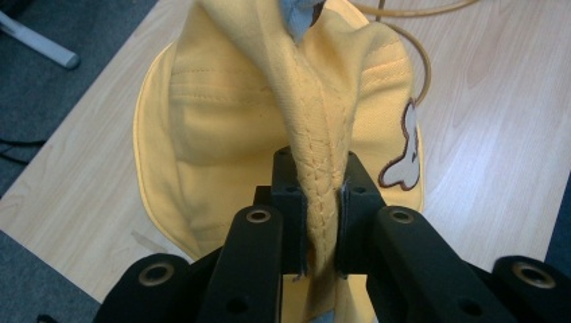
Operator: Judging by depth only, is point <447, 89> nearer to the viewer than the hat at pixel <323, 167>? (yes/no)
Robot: no
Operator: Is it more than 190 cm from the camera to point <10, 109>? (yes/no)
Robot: no
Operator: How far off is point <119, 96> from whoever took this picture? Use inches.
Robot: 16.4 in
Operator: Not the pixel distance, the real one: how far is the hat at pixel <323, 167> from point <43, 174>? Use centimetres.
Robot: 45.3 cm
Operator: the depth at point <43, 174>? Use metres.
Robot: 0.388 m
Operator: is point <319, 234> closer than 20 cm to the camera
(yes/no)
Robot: yes
